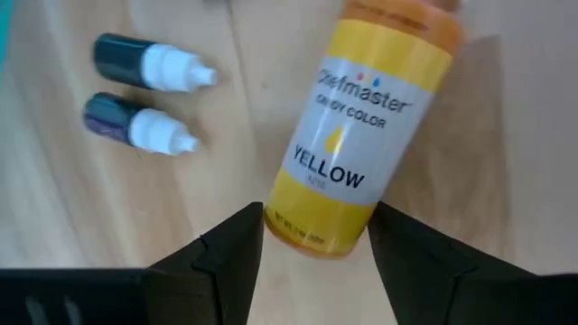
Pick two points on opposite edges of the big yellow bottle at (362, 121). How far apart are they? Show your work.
True span ~ 3.2 cm
Edges: (310, 96), (408, 143)
Apparent span = sqrt((408 - 310)**2 + (143 - 96)**2) = 109 px
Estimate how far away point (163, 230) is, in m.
0.15
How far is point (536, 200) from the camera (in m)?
0.10
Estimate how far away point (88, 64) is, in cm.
13.5
